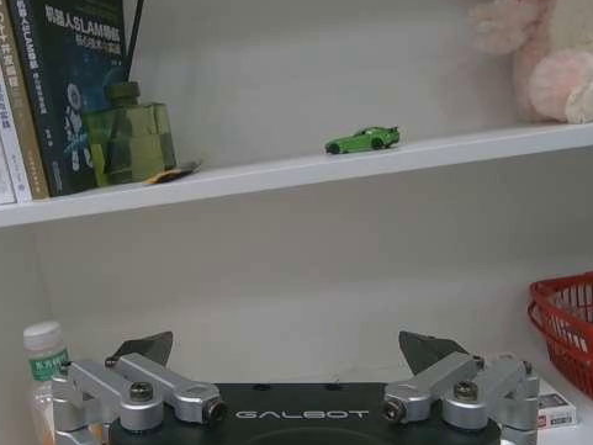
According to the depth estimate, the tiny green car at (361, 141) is 21 in from the camera.
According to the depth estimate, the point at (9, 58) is 19 in from the camera.
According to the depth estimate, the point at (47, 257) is 28 in from the camera.
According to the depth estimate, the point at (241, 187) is 18 in from the camera.
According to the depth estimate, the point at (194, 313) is 29 in from the camera.
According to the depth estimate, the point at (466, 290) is 29 in from the camera.
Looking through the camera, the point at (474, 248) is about 29 in away.
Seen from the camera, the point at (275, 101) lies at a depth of 27 in.
